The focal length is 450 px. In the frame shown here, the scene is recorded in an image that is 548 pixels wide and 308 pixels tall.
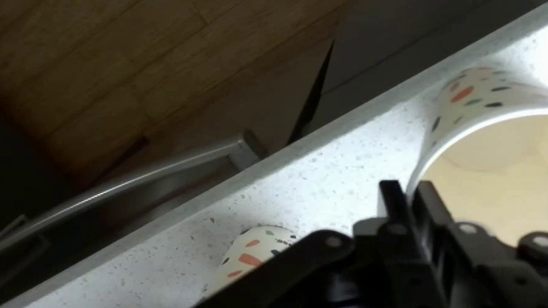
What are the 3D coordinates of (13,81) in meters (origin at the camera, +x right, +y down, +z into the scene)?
(-0.715, -0.200, 1.346)

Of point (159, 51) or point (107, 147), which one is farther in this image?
point (107, 147)

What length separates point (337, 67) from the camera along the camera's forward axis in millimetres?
528

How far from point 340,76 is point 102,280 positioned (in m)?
0.295

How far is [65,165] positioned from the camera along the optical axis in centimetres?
143.2

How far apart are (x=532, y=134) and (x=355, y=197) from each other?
0.347 feet

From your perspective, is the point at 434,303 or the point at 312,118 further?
the point at 312,118

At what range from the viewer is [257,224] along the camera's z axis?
296 millimetres

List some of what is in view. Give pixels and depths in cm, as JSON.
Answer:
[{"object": "held cup", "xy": [541, 184], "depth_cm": 20.6}]

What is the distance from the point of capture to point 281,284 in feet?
0.332

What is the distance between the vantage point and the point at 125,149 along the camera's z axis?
1375 millimetres

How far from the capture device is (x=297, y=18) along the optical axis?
113.4cm

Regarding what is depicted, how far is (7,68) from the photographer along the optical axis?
133.4 centimetres

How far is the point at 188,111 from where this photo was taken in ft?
4.234

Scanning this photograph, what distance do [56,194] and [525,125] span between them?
136.3 centimetres

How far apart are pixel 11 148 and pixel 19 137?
0.061 meters

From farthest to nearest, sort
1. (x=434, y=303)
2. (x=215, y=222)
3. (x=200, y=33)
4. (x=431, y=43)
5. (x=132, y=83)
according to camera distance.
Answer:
(x=132, y=83) > (x=200, y=33) > (x=431, y=43) > (x=215, y=222) > (x=434, y=303)

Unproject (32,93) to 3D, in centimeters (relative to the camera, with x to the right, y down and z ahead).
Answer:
(-66.9, -16.7, 135.3)
